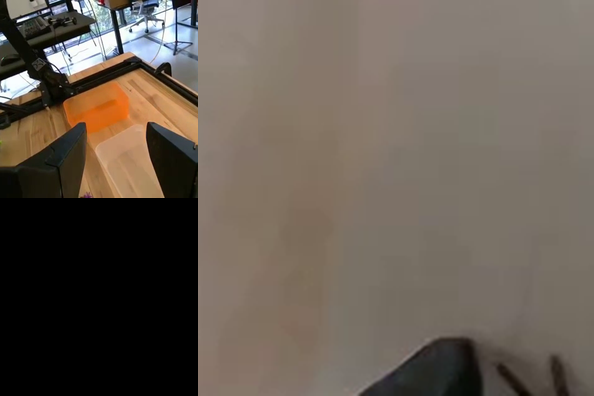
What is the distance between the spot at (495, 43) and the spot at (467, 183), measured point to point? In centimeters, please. 1.7 centimeters
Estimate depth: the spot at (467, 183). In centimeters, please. 9.8 centimeters
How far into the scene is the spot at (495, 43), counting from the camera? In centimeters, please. 9.4 centimeters
